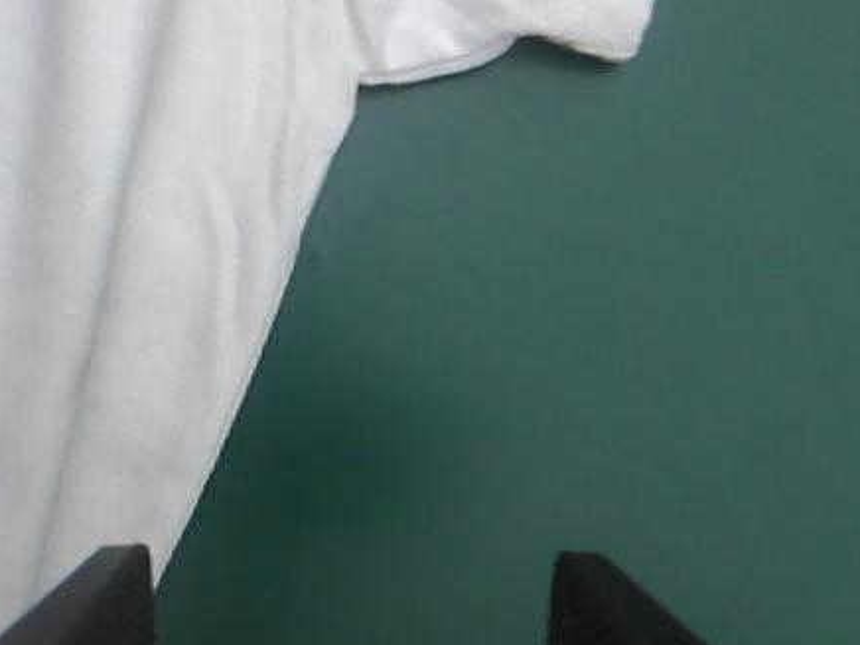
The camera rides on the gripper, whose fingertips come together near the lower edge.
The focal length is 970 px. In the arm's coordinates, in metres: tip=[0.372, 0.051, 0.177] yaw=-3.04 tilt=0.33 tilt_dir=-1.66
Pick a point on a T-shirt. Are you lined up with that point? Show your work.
T-shirt: pixel (20, 162)
Where the gripper would land: (317, 493)
Offset right in the picture: about -0.063 m
Offset up in the picture: about 0.069 m
Picture right, in the arm's axes = (cos(yaw), sin(yaw)) = (cos(-3.04), sin(-3.04)) = (-0.995, -0.101)
Picture up, in the arm's axes = (-sin(yaw), cos(yaw)) = (0.101, -0.995)
Move = offset right * picture right + offset up * picture up = -0.063 * (-0.995, -0.101) + 0.069 * (0.101, -0.995) = (0.070, -0.062) m
Target = tip + move = (0.372, 0.051) + (0.070, -0.062) = (0.442, -0.011) m
Distance to move = sqrt(0.070^2 + (-0.062)^2) = 0.094 m
Lined up (within 0.02 m)? 0.094 >= 0.02, so no
